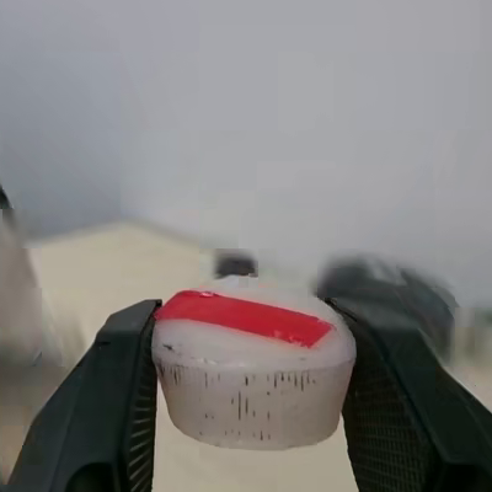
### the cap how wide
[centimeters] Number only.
3.2

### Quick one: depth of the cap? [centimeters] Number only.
7.4

